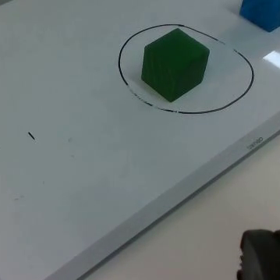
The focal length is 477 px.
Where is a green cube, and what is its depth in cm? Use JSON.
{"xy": [175, 64], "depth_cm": 49.9}
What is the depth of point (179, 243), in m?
0.419
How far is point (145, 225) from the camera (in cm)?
43.0
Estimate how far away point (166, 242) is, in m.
0.420
